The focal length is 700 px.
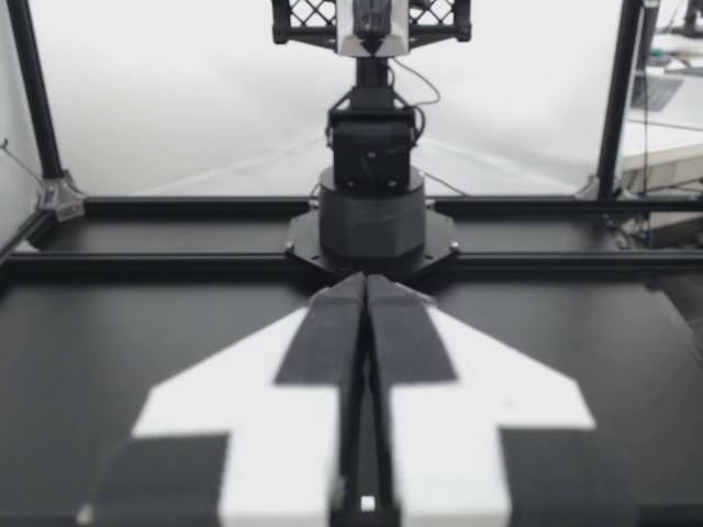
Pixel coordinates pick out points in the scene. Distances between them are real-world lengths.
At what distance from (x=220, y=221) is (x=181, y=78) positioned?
0.655 ft

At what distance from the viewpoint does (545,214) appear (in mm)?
923

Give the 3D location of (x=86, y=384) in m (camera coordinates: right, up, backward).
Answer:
(-0.250, -0.109, -0.609)

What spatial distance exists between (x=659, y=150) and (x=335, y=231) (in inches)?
23.94

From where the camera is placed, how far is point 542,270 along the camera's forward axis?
787 mm

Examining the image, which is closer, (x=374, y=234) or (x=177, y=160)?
(x=374, y=234)

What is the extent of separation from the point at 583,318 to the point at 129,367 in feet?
1.434

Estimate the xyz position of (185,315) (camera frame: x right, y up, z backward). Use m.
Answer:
(-0.191, -0.057, -0.711)

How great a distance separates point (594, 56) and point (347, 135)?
0.382 m

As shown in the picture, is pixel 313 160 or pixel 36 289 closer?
pixel 36 289

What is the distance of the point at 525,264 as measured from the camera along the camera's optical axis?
30.99 inches

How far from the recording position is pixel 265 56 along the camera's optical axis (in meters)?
0.936

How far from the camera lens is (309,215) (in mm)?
859

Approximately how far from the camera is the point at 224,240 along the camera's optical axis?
2.826 ft

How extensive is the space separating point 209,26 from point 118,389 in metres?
0.511

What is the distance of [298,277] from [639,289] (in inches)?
14.56

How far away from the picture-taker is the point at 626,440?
1.785 ft

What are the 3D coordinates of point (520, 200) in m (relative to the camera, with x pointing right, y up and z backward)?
(0.194, 0.079, -0.928)

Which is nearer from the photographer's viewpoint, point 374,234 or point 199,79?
point 374,234

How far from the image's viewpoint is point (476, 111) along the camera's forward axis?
3.153 ft

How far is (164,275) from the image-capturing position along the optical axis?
78.5 centimetres
